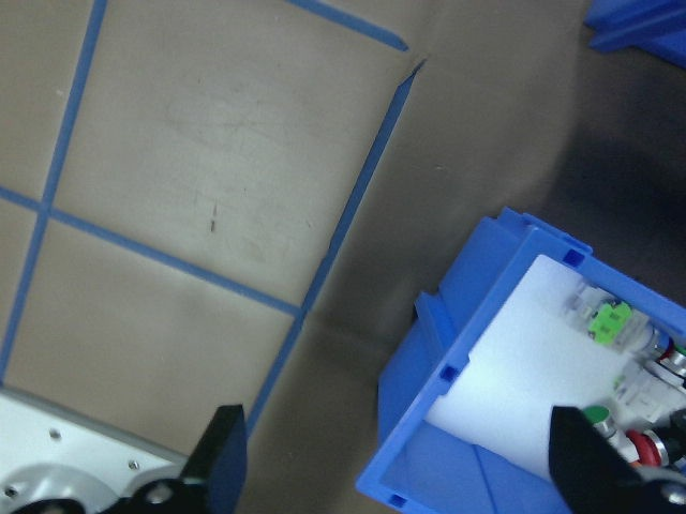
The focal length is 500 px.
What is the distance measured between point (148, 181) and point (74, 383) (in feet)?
0.70

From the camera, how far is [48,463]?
486 mm

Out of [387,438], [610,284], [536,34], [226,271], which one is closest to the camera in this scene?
[610,284]

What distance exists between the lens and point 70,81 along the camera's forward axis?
39.9cm

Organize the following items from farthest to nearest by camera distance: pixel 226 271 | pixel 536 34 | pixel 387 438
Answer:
pixel 226 271 > pixel 536 34 > pixel 387 438

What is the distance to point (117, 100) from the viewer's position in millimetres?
401

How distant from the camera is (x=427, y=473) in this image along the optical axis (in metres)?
0.36

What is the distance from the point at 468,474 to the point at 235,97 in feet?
1.15

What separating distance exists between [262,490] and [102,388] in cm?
18.3

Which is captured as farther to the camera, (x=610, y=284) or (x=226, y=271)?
(x=226, y=271)

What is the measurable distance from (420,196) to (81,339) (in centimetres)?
33.4

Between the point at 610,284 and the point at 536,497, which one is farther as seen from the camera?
the point at 536,497

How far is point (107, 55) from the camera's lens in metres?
0.39

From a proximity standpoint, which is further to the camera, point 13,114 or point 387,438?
point 13,114

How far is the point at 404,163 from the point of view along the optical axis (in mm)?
402

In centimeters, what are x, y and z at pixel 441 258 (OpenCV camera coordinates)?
(7.9, 0.1, 41.9)

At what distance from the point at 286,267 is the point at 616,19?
0.30m

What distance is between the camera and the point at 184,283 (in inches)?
17.22

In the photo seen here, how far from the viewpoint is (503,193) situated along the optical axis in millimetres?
404

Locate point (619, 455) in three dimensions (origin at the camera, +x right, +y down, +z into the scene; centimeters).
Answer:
(6.2, 4.5, 11.2)

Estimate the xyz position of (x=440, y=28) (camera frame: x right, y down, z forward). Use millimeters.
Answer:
(70, -174, 376)

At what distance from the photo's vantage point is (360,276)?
42.7 centimetres

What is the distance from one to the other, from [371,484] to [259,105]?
29.2 cm
